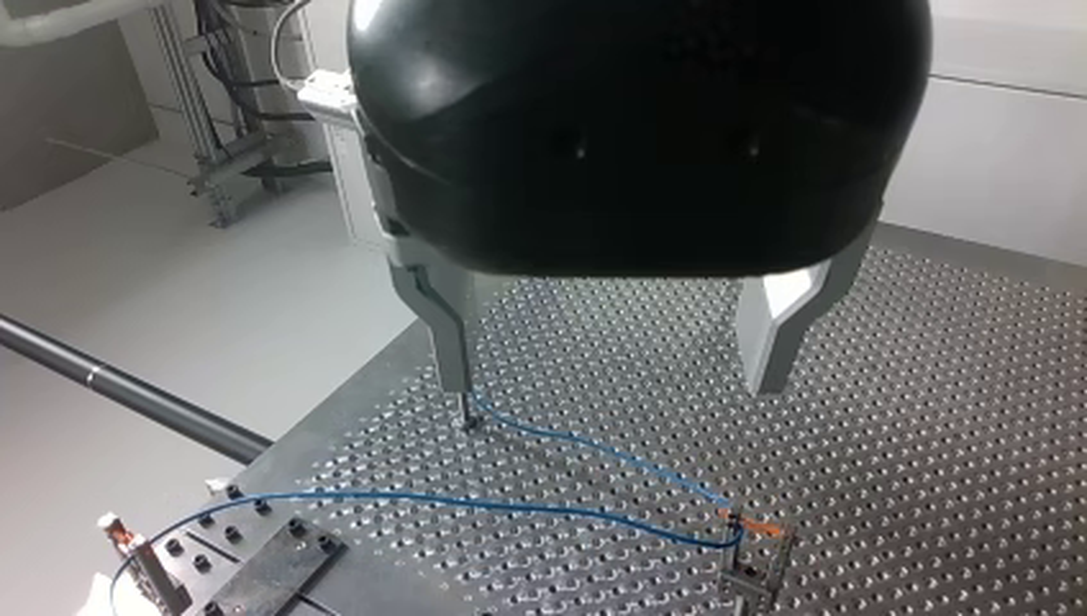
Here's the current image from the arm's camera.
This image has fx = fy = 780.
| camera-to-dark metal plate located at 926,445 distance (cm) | 66 |
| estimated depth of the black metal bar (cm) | 74 |
